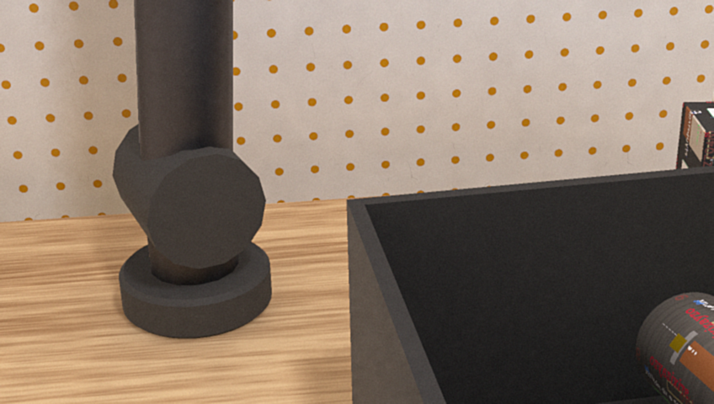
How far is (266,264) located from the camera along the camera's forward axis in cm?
88.8

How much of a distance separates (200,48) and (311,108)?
346mm

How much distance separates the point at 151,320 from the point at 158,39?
217mm

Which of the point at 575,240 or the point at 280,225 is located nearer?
the point at 575,240

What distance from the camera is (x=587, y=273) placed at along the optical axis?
0.712 meters

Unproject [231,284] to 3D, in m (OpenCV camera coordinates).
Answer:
(-0.097, 0.064, 0.858)

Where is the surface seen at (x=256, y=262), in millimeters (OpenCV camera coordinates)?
(-81, 48, 889)

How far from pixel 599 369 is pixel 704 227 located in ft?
0.388

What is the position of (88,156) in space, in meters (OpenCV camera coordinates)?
(-0.270, -0.046, 1.117)

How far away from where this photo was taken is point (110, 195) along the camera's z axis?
1138 millimetres

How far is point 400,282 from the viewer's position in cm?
69.1

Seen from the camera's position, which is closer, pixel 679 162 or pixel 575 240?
pixel 575 240

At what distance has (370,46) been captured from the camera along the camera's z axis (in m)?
1.102

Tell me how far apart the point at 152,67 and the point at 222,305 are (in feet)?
0.614

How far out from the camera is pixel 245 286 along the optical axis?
2.807ft

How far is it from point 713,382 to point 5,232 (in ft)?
2.238

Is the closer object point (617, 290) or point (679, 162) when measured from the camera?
point (617, 290)

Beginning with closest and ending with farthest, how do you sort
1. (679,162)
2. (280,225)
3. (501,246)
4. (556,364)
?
1. (501,246)
2. (556,364)
3. (679,162)
4. (280,225)

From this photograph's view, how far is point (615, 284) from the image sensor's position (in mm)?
719

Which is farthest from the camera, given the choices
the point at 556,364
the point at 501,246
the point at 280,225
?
the point at 280,225

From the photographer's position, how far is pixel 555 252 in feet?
2.301

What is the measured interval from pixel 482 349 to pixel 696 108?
260 mm

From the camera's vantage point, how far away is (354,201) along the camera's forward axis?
66.9cm
